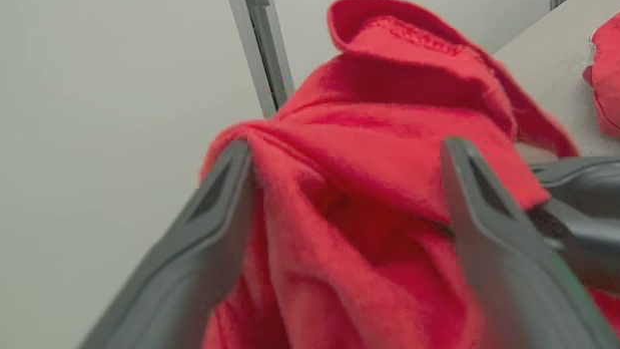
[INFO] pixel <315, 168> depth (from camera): 106 mm
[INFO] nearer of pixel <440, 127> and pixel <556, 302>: pixel <556, 302>
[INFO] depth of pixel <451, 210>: 88 mm
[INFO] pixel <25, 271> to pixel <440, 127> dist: 576 mm
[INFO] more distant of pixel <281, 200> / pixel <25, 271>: pixel <25, 271>
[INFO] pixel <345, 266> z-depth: 97 mm
